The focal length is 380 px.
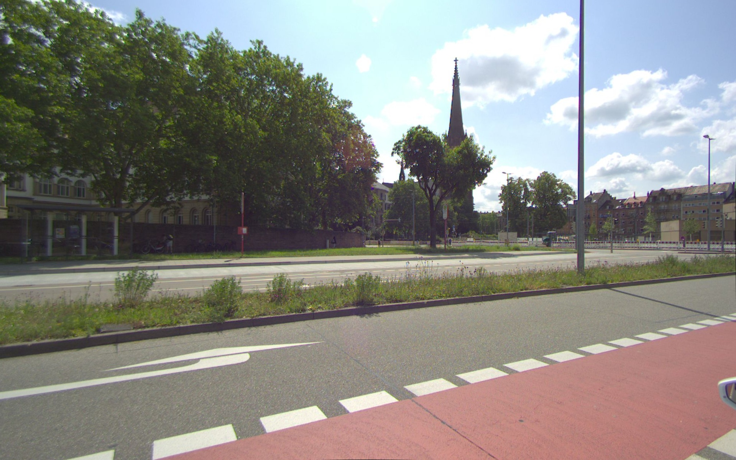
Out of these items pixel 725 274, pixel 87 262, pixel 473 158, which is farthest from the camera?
pixel 473 158

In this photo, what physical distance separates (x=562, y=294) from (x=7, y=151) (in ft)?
78.4

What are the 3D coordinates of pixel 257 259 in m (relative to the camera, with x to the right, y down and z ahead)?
(-5.78, 1.29, 19.23)

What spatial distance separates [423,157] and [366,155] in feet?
47.6

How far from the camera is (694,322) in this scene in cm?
644

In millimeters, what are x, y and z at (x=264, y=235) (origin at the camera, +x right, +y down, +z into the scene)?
(-10928, 282, 38904)

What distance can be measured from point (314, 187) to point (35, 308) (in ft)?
132

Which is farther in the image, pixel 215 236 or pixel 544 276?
pixel 215 236

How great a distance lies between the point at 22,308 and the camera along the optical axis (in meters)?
5.57

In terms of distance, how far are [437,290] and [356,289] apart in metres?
2.02

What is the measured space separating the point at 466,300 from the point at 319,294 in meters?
3.06

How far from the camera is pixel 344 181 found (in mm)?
42839

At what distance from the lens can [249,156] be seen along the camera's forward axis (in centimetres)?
3211

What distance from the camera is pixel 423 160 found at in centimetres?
3354

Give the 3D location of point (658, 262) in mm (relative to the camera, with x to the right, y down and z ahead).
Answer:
(11184, 1091, 14658)

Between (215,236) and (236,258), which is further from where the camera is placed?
(215,236)

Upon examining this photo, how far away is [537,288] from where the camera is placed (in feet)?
30.6

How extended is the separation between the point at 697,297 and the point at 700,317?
8.94ft

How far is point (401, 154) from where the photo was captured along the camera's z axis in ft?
120

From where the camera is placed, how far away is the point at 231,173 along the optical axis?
1096 inches

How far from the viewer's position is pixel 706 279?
40.2 feet

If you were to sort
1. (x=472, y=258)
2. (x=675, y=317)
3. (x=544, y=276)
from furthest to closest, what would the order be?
1. (x=472, y=258)
2. (x=544, y=276)
3. (x=675, y=317)

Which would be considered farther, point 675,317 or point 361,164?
point 361,164
